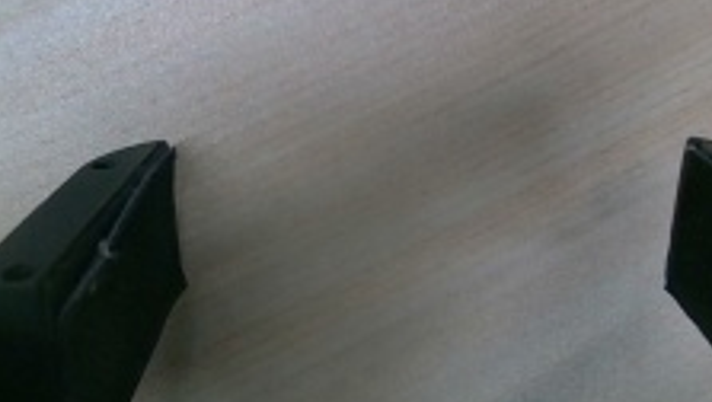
[request] Determine whether the spot at pixel (x=560, y=1) or the spot at pixel (x=39, y=247) is closer to the camera.
[reply] The spot at pixel (x=39, y=247)
[request] Estimate the distance between the camera and the spot at pixel (x=333, y=106). Roughly is fine.
[reply] Around 11 centimetres
[request] If you measured straight from the spot at pixel (x=135, y=266) to the spot at pixel (x=333, y=106) with a ruler, what would you get? Roughly is fine.
[reply] Around 4 centimetres
